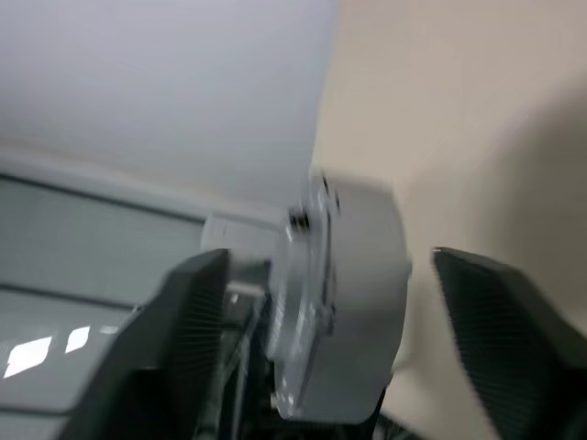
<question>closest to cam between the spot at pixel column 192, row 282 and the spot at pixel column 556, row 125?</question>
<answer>spot at pixel column 192, row 282</answer>
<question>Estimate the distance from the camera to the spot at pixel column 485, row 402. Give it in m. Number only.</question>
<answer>0.077</answer>
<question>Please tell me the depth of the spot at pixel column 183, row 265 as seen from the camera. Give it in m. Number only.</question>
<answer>0.084</answer>
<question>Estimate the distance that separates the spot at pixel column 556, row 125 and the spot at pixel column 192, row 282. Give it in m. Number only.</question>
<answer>0.181</answer>
